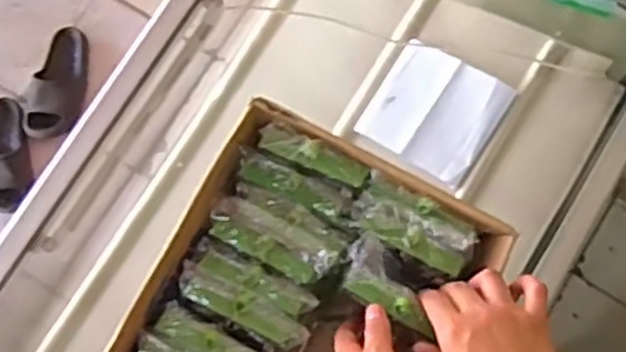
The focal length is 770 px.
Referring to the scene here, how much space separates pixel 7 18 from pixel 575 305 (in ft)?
4.870

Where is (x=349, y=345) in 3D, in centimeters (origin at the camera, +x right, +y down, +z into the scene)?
(2.7, 12.4, 55.8)

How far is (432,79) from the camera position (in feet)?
3.287

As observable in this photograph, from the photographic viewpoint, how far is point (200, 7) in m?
0.849

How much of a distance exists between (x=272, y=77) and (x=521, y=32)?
35.8cm

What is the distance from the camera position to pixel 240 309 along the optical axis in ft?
2.006

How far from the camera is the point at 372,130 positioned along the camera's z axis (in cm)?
100.5

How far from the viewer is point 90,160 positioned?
83.3cm

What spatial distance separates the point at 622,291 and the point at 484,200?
0.960m

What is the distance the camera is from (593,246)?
5.653 feet

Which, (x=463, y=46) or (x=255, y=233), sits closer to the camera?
(x=255, y=233)

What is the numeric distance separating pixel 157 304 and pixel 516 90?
55.8 cm

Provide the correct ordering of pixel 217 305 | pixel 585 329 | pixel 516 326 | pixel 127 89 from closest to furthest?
pixel 516 326 → pixel 217 305 → pixel 127 89 → pixel 585 329

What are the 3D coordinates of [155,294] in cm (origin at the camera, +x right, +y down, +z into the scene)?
(-12.4, 9.4, 61.7)

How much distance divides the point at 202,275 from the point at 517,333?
25.2 centimetres

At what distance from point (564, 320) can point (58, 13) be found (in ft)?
4.530

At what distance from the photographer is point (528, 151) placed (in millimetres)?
949

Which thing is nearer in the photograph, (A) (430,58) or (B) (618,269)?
(A) (430,58)

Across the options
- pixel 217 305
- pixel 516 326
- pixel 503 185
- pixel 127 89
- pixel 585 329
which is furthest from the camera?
pixel 585 329

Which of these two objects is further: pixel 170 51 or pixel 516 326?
pixel 170 51

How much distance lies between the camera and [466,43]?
3.345 feet

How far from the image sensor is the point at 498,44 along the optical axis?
1.003 meters

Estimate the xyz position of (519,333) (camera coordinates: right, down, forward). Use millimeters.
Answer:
(139, 106, 509)
